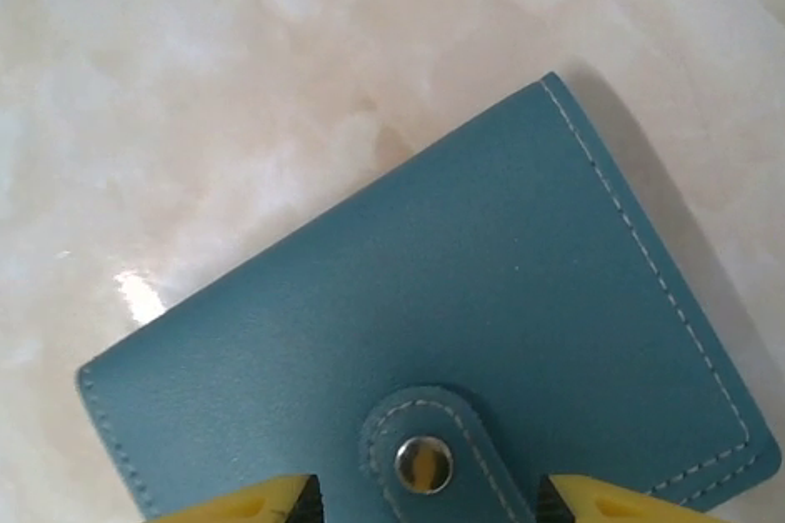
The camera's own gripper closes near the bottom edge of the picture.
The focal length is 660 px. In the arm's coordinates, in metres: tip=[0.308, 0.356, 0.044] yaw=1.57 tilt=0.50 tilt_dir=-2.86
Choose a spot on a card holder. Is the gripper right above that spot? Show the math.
Card holder: at (444, 302)
Going straight down, the gripper lands at: (444, 476)
Error right in the image ~ 0.000 m
Error up in the image ~ 0.028 m
Image right, in the arm's axes = (cos(yaw), sin(yaw)) = (cos(1.57), sin(1.57)) = (0.001, 1.000)
Image up, in the arm's axes = (-sin(yaw), cos(yaw)) = (-1.000, 0.001)
Move = error right * image right + error up * image up = 0.000 * (0.001, 1.000) + 0.028 * (-1.000, 0.001) = (-0.028, 0.000) m
Goal = tip + move = (0.308, 0.356) + (-0.028, 0.000) = (0.280, 0.356) m
Length of the move = sqrt((-0.028)**2 + 0.000**2) = 0.028 m
Lined up (within 0.02 m)? 0.028 >= 0.02, so no
